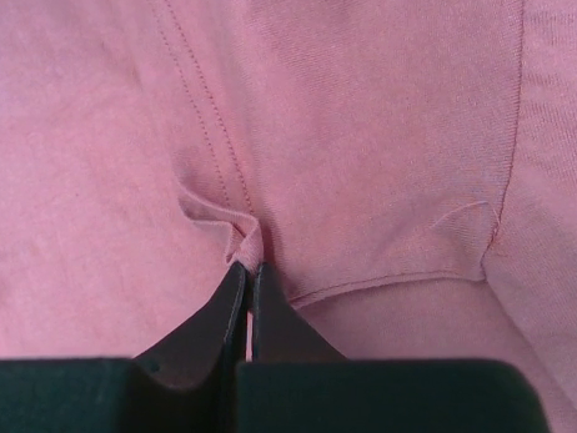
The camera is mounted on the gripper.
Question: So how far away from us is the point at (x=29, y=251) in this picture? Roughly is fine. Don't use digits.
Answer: Two hundred one millimetres.

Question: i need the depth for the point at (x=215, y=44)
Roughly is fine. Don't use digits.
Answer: One hundred fifty-eight millimetres.

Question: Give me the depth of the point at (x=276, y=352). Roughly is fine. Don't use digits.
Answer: Eighty-two millimetres.

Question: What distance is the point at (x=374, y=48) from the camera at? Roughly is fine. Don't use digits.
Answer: One hundred forty-four millimetres.

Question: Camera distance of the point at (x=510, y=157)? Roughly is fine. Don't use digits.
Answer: One hundred thirty-two millimetres.

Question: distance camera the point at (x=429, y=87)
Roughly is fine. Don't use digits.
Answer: One hundred forty millimetres.

